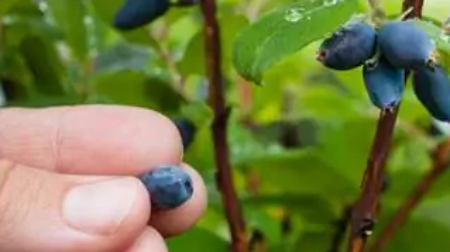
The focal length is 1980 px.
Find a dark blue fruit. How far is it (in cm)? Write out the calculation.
Position in the image: (347, 47)
Opposite edges: (318, 61), (374, 33)
Span in pixels = sqrt((374 - 318)^2 + (61 - 33)^2) = 63 px
Real span: about 1.4 cm
Distance = focal length * real span / span in pixels = 1980 * 1.4 / 63 = 44.0 cm
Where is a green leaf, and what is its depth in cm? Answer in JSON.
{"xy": [289, 31], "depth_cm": 45.1}
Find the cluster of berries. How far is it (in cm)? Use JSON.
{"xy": [392, 65], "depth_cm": 43.4}
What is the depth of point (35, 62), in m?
0.601
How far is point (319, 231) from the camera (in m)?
0.628
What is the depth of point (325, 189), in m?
0.608
